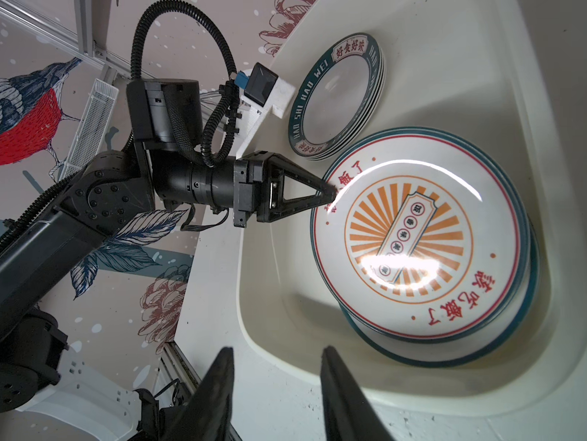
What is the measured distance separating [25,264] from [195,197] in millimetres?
169

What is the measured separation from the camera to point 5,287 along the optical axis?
0.724 feet

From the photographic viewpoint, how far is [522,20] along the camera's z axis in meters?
0.162

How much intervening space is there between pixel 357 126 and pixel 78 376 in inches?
20.12

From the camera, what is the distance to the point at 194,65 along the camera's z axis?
0.663m

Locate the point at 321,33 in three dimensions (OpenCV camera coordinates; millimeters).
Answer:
(44, -285, 402)

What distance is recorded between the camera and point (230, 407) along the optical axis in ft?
0.283

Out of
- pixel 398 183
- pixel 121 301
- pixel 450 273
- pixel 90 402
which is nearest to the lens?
pixel 450 273

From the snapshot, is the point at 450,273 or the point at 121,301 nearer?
the point at 450,273

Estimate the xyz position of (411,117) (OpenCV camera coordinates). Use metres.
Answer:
(0.141, -0.116, 0.306)

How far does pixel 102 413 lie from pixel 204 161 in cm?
39.4

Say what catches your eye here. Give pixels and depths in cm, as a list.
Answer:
- sunburst plate (414,244): 23.5 cm

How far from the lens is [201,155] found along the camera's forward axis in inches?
10.05

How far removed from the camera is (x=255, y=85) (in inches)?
9.40

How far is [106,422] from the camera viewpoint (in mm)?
364

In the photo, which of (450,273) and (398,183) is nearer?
(450,273)

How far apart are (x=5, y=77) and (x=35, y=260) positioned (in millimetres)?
666

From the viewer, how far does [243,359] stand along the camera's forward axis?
0.444m
